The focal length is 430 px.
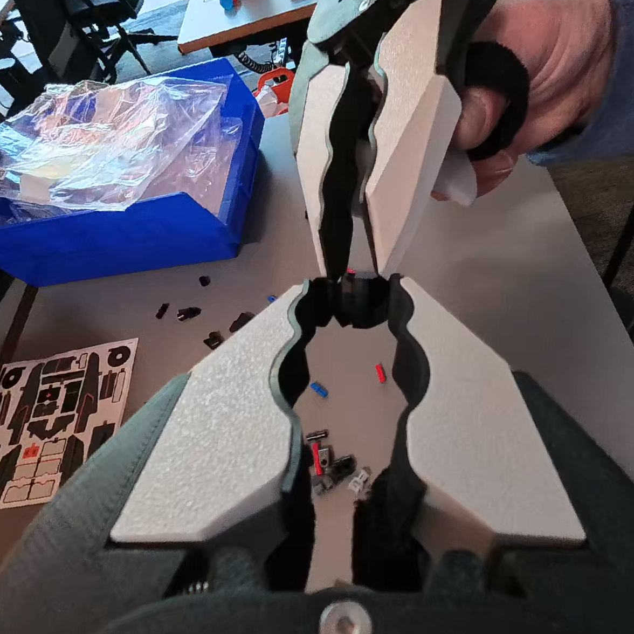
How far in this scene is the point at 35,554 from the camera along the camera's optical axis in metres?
0.063

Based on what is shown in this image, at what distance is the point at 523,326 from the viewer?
331 millimetres

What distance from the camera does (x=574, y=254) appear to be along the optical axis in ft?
1.147

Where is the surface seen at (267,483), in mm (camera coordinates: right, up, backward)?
(-7, -27, -70)

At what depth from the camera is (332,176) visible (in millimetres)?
161

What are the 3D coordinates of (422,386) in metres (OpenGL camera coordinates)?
(0.023, -0.015, -0.089)

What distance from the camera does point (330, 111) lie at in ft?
0.564

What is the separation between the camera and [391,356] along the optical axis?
353mm

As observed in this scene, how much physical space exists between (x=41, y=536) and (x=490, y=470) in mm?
69

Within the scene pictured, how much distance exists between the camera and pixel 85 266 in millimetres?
499

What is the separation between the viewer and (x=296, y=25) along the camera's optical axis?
1489 millimetres

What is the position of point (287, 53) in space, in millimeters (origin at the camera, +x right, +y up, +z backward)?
(-143, 1433, -2430)

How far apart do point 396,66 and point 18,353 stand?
0.504 metres

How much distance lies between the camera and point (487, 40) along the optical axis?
0.175 metres
